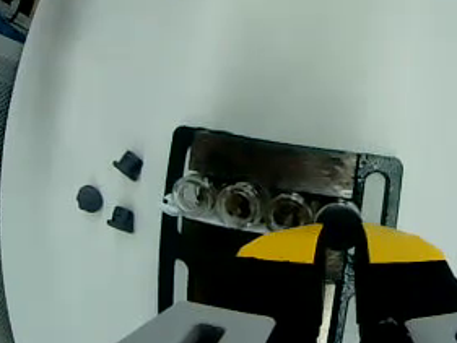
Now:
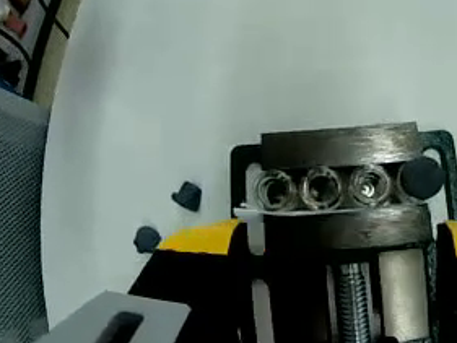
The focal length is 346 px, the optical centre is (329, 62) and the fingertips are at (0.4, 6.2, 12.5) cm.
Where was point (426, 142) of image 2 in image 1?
[374, 166]
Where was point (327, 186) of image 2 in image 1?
[245, 203]
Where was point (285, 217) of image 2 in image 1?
[202, 221]
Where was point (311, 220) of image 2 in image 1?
[223, 229]
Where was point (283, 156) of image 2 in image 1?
[212, 161]
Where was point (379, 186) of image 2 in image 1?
[297, 213]
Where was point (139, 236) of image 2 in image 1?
[81, 194]
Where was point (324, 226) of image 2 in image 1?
[236, 237]
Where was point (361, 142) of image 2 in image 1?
[294, 164]
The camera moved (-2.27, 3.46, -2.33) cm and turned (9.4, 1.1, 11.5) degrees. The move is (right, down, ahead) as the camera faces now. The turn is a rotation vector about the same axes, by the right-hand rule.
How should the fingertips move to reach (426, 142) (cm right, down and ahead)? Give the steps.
Same point in image 1: (374, 166)
Lens distortion: small
With the camera's turn undone = (374, 166) rotated by (-9.4, -1.1, -11.5) degrees = (397, 219)
Disparity in y = 219 − 142 = 77 px
Pixels from centre = 219 − 62 = 157 px
Depth = (focal length × move down − pixels from centre × move ahead) / disparity = (346 × 3.46 − 157 × (-2.33)) / 77 = (1197.16 − (-365.81)) / 77 = 1562.97 / 77 = 20.3 cm
Right of the camera ≈ 6.0 cm
Down from the camera ≈ 4.9 cm
From the fingertips = (right, down, depth) − fingertips = (6.0, 4.9, 20.3) − (0.4, 6.2, 12.5) = (5.6, -1.3, 7.8) cm
Between the fingers? no
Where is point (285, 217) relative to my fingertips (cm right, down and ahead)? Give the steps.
Same point in image 1: (202, 221)
Lens distortion: too large to triangulate
Depth by eye ≈ 15.0 cm
Right of the camera ≈ -2.1 cm
Down from the camera ≈ 7.3 cm
From the fingertips = (right, down, depth) − fingertips = (-2.1, 7.3, 15.0) − (0.4, 6.2, 12.5) = (-2.5, 1.1, 2.5) cm
Between the fingers? no
